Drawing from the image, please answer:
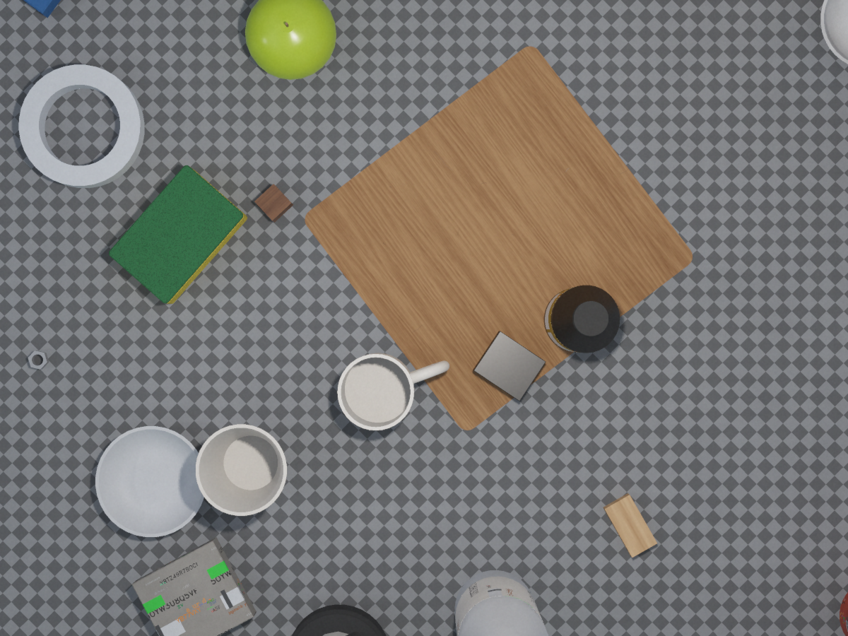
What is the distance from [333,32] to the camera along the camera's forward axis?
1494 mm

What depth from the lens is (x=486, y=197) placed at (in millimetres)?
1544

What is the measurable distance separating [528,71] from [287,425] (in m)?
0.406

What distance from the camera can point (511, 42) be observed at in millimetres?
1546

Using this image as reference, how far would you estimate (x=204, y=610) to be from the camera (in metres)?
1.513

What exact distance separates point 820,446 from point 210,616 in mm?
594

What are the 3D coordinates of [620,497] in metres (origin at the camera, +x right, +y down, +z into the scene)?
(0.185, 0.170, 1.541)

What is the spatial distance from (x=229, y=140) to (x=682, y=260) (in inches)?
17.45

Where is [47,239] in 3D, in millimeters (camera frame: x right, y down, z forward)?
(-356, -74, 1544)

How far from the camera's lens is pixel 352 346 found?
1.543 metres

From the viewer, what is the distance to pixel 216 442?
4.866ft

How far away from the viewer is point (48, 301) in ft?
5.065

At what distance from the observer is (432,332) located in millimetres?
1543

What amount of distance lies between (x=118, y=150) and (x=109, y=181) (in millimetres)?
33
